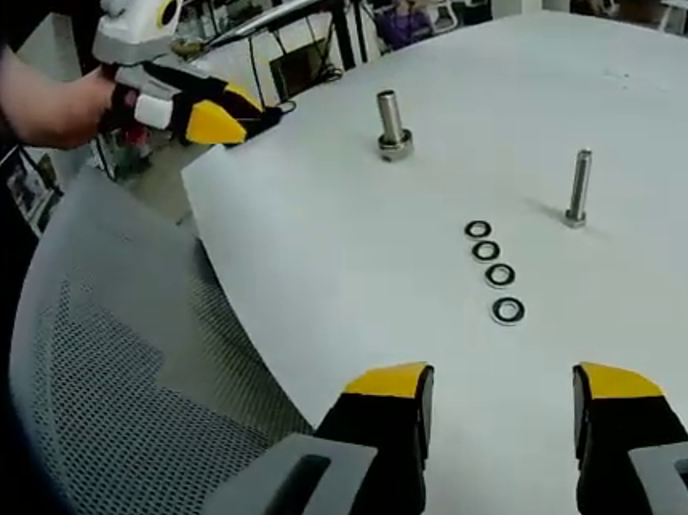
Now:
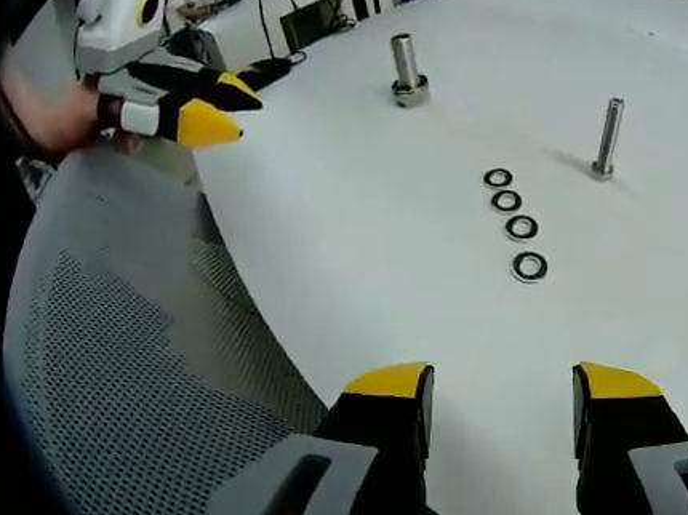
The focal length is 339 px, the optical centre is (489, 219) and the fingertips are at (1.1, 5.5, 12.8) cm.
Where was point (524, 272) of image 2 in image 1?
[503, 315]
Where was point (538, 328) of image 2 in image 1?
[517, 365]
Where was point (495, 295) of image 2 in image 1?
[474, 336]
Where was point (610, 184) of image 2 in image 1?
[584, 230]
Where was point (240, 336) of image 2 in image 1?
[235, 373]
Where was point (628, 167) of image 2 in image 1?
[600, 213]
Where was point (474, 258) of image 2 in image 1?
[456, 303]
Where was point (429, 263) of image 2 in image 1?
[414, 308]
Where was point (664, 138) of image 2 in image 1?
[636, 181]
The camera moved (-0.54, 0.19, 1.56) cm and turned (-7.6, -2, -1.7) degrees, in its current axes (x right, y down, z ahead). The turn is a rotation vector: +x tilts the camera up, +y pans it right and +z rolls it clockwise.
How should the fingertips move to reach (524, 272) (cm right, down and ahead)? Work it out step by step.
Same point in image 1: (503, 315)
Lens distortion: small
Corrected for the turn = (503, 315) rotated by (7.6, 2, 1.7) degrees = (512, 269)
Disparity in x = 512 - 524 = -12 px
Pixels from centre = 512 - 489 = 23 px
Depth = (focal length × move right - pixels from centre × move ahead) / disparity = (339 × (-0.54) - 23 × 1.56) / (-12) = (-183.06 - 35.88) / (-12) = -218.94 / (-12) = 18.2 cm
Right of the camera = (x - centre x) × depth / focal length = (524 - 489) × 18.2 / 339 = 1.9 cm
Down from the camera = (y - centre y) × depth / focal length = (272 - 219) × 18.2 / 339 = 2.8 cm
Offset = (right, down, depth) - fingertips = (1.9, 2.8, 18.2) - (1.1, 5.5, 12.8) = (0.8, -2.7, 5.4) cm
Would the fingertips close on that exact spot? no
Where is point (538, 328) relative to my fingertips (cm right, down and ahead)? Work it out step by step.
Same point in image 1: (517, 365)
Lens distortion: small
Corrected for the turn = (517, 365) rotated by (7.6, 2, 1.7) degrees = (524, 316)
Disparity in x = 524 - 538 = -14 px
Pixels from centre = 524 - 489 = 35 px
Depth = (focal length × move right - pixels from centre × move ahead) / disparity = (339 × (-0.54) - 35 × 1.56) / (-14) = (-183.06 - 54.6) / (-14) = -237.66 / (-14) = 17.0 cm
Right of the camera ≈ 2.6 cm
Down from the camera ≈ 5.7 cm
Offset = (right, down, depth) - fingertips = (2.6, 5.7, 17.0) - (1.1, 5.5, 12.8) = (1.5, 0.2, 4.2) cm
Would the fingertips close on that exact spot? no
